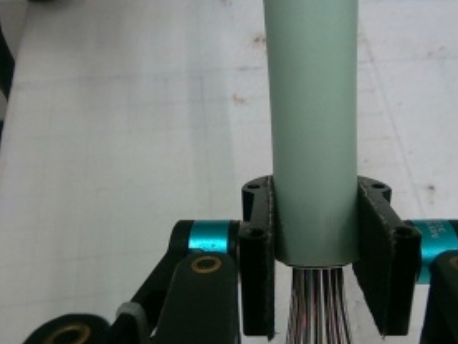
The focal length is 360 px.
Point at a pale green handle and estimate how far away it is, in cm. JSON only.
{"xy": [311, 20], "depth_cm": 8.4}
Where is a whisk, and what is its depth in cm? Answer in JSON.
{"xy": [318, 339], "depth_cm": 9.5}
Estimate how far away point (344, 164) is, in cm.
9.4
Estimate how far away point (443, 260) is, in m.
0.070
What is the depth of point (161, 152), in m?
0.216
